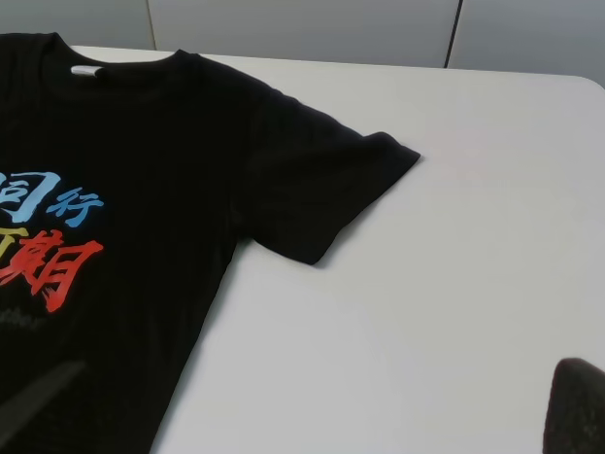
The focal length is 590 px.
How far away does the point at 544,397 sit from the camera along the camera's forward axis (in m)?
0.400

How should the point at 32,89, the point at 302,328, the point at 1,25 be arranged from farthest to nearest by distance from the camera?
the point at 1,25 > the point at 32,89 > the point at 302,328

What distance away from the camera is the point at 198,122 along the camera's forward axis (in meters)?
0.555

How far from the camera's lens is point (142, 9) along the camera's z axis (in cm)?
68.5

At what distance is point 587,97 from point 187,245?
1.436 feet

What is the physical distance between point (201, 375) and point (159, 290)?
7.7 cm

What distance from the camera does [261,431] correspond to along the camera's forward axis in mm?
377

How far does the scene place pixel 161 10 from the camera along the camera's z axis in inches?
26.86

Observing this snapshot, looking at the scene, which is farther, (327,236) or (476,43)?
(476,43)

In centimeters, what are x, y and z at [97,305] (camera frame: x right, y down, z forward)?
(-14.7, 5.7, 42.8)

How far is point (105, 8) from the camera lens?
690 millimetres

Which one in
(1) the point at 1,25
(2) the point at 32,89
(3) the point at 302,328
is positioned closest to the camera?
(3) the point at 302,328

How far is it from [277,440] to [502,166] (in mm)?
323

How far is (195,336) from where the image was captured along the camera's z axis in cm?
42.1

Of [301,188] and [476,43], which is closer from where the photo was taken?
[301,188]

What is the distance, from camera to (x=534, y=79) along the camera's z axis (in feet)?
2.071

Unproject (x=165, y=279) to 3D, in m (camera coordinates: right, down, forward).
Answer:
(-0.103, 0.040, 0.447)

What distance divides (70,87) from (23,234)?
175 millimetres

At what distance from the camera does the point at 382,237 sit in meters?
0.484

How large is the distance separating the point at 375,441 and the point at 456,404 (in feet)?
0.203

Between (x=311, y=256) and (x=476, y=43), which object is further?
(x=476, y=43)

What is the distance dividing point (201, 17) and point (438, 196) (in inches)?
14.17

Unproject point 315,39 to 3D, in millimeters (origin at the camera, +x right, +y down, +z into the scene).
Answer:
(15, -219, 693)
